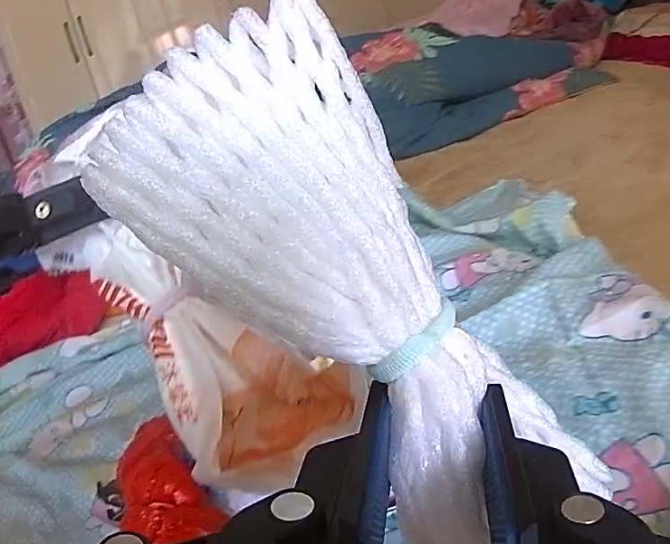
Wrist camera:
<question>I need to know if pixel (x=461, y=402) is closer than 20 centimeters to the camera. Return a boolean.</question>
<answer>true</answer>
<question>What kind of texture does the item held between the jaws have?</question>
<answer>It has a netted texture made of soft, foamy white strands.</answer>
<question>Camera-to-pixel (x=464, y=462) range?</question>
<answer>approximately 10.5 centimeters</answer>
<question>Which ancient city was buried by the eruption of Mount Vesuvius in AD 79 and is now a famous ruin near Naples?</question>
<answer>Pompeii</answer>
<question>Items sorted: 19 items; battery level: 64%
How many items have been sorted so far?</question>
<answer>19 items have been sorted.</answer>
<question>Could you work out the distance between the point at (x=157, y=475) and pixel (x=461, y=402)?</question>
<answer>approximately 25.7 centimeters</answer>
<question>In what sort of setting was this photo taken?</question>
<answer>It appears to be a bedroom, with bedding spread out and pale cabinet doors behind.</answer>
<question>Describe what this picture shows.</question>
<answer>A gripper with black jaws holds a white foam mesh sleeve gathered by a pale green band, with a tied plastic bag, red items and patterned bedding behind it.</answer>
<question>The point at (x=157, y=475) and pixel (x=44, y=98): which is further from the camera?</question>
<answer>pixel (x=44, y=98)</answer>
